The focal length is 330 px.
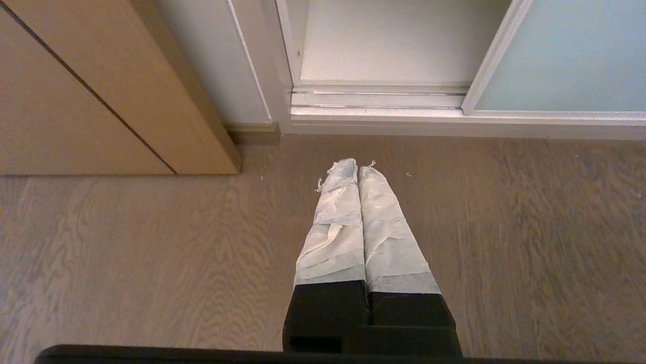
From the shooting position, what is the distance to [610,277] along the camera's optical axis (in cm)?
68.9

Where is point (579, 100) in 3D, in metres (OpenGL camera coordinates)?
(0.574, 0.195, -0.726)

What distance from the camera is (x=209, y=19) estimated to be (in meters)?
0.546

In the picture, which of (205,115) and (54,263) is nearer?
(205,115)

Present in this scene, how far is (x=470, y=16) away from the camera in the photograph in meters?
0.915

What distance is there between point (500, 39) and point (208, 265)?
0.750 metres

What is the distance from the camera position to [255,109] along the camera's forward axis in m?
0.770

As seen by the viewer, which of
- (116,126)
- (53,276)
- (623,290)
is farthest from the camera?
(53,276)

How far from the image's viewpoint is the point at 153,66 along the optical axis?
0.480 meters

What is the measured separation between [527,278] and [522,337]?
0.401ft

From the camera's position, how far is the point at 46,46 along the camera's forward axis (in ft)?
1.470

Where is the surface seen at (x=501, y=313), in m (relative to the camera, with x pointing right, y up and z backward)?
(0.368, -0.260, -0.669)

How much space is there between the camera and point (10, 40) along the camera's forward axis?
0.442 metres

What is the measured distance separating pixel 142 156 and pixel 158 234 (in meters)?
0.189

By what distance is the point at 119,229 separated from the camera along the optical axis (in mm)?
791

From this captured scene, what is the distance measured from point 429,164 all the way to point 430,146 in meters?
0.052

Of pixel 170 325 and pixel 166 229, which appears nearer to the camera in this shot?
pixel 170 325

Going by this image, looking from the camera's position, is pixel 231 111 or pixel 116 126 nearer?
pixel 116 126

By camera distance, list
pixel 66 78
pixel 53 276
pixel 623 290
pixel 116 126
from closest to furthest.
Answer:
pixel 66 78
pixel 116 126
pixel 623 290
pixel 53 276

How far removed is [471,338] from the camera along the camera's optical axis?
652 mm

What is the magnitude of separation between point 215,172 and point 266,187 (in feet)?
0.431

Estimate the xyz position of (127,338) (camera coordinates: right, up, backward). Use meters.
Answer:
(-0.415, -0.319, -0.684)

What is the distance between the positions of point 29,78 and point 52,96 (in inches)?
1.67
